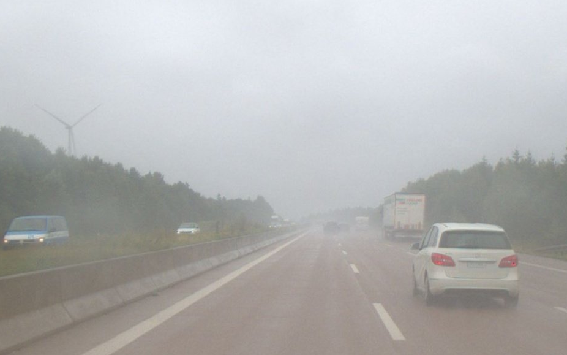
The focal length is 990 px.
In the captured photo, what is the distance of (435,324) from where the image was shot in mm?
16896

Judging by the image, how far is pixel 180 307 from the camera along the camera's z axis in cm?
1776

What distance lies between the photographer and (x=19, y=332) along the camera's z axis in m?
12.3

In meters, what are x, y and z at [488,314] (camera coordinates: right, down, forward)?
(3.52, 2.24, 16.69)

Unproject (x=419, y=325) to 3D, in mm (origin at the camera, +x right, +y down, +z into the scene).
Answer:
(2321, 2414, 16772)

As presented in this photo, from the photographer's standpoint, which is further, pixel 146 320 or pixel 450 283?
pixel 450 283

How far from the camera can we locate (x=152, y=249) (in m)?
22.6

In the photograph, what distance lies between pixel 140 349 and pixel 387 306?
7115mm

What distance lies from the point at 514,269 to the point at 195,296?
266 inches

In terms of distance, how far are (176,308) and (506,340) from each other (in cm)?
579

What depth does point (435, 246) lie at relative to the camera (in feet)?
55.6

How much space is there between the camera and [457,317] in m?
16.7

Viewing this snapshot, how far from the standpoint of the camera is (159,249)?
75.8 ft

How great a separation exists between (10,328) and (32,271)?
77.1 inches

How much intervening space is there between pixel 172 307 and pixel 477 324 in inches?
210

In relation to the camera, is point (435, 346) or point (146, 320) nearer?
point (146, 320)

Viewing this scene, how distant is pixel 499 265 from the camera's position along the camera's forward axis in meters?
16.8

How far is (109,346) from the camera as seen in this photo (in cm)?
1195

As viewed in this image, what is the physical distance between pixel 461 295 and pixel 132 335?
6.12m

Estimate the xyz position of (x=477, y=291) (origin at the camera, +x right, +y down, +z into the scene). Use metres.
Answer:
(3.34, 1.86, 16.78)
